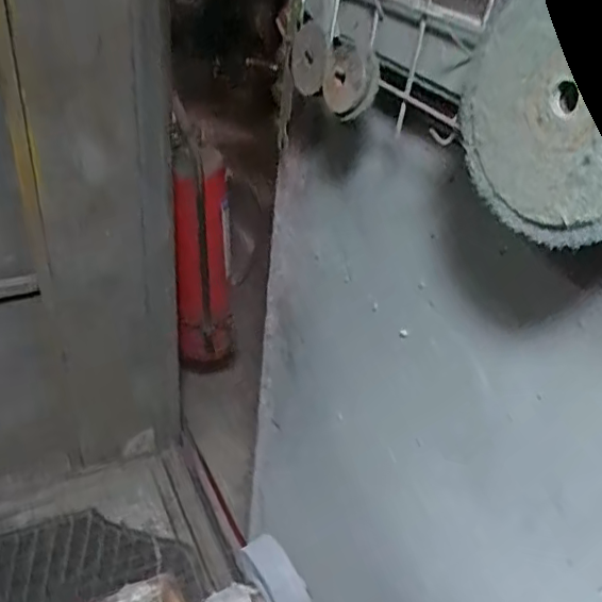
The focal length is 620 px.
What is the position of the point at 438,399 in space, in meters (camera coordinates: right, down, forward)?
(0.120, 0.086, 0.543)

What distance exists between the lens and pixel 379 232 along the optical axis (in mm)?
572

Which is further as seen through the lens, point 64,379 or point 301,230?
point 64,379

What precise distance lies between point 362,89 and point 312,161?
0.182 meters

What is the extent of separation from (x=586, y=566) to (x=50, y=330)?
115.9 cm

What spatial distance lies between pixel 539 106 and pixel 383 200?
0.239 metres

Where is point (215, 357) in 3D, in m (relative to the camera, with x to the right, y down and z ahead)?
(-0.212, 0.141, 1.540)

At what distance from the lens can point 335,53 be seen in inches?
18.97

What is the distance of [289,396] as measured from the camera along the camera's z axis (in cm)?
80.4

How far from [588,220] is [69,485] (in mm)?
1415

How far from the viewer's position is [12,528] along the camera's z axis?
4.536ft

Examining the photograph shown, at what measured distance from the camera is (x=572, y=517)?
1.455ft

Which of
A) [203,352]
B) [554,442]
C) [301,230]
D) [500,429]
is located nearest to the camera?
[554,442]

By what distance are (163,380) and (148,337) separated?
12.3 centimetres

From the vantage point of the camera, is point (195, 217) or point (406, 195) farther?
point (195, 217)

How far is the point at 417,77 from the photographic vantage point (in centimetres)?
42.7

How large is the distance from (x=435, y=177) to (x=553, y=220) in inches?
7.38

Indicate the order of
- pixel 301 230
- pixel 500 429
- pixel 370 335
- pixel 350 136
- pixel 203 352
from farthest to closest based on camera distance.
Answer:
pixel 203 352 → pixel 301 230 → pixel 370 335 → pixel 350 136 → pixel 500 429

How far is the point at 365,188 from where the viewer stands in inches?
22.44

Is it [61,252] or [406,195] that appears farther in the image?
[61,252]

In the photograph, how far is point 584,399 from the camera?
41.6 cm

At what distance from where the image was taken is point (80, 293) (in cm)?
129.9

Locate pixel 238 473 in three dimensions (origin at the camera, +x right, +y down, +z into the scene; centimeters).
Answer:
(-15.6, 43.3, 155.7)
